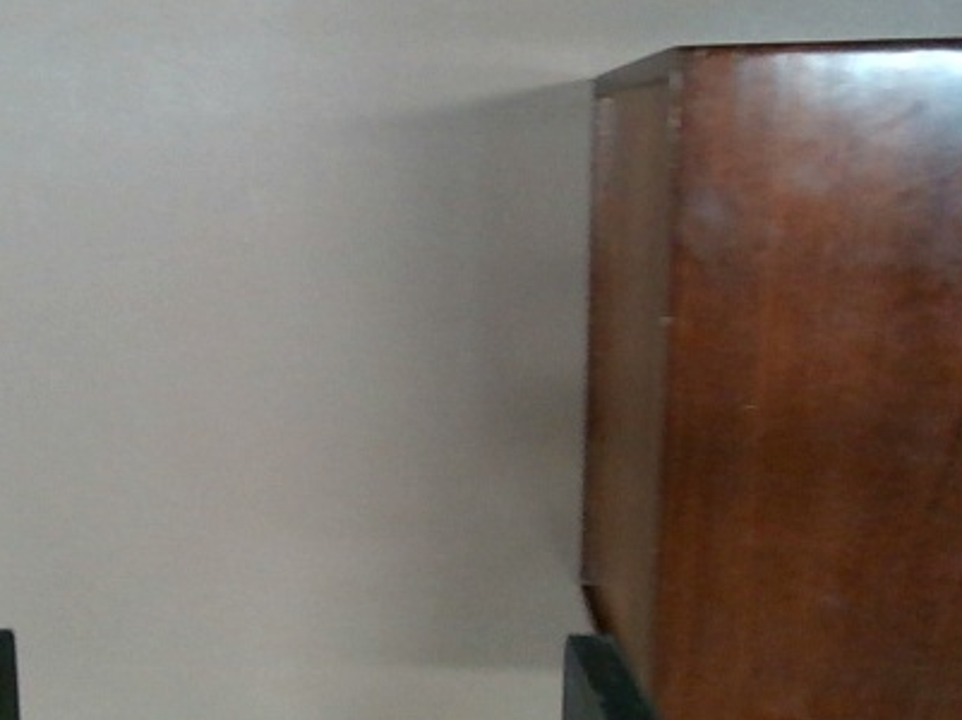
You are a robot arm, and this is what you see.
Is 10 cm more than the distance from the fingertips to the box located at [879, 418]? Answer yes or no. no
